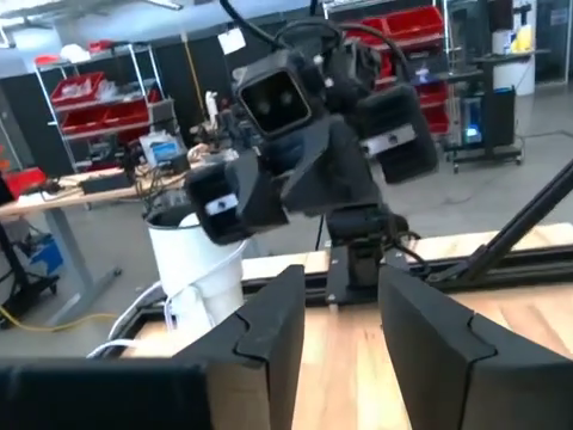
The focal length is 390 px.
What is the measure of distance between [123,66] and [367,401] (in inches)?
196.78

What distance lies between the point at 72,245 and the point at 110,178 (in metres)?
0.82

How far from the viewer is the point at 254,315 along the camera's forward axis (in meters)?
0.07

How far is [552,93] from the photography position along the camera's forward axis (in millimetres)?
4932

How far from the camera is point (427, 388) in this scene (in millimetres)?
72

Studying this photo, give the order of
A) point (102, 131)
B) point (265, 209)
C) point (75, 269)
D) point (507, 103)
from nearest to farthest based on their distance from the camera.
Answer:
point (265, 209)
point (75, 269)
point (507, 103)
point (102, 131)

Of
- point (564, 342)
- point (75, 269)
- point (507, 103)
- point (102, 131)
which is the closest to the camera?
point (564, 342)

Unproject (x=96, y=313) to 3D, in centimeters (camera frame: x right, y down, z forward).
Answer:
(-120.0, 62.4, 249.7)

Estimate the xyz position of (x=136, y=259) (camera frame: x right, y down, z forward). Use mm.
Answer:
(-1210, 364, 3201)

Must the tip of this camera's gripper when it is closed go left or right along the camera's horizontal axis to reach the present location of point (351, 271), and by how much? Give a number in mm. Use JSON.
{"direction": "right", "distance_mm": 79}

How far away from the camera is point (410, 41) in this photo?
3.79 m

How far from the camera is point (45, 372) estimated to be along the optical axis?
37mm

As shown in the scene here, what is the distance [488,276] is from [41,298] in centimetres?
310.5

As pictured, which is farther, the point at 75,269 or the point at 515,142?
the point at 515,142

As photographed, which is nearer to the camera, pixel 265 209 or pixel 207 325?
pixel 265 209

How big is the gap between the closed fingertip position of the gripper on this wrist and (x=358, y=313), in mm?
450

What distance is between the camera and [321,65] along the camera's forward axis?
1.036ft

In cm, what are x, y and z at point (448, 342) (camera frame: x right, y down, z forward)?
(2.7, 2.1, 6.3)

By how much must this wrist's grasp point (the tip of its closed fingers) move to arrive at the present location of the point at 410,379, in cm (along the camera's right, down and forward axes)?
(1.0, 1.5, -2.7)

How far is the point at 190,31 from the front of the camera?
4.61 meters

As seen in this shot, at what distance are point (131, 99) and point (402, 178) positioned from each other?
4.79 m

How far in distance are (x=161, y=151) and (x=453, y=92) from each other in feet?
9.62

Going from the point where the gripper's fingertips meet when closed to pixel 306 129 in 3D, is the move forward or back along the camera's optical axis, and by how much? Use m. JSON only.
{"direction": "forward", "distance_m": 0.161}

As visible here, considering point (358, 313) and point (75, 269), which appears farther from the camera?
point (75, 269)

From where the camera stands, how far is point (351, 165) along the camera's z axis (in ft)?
0.84

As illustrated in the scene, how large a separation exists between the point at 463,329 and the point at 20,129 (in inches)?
225.75

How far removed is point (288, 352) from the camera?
78 mm
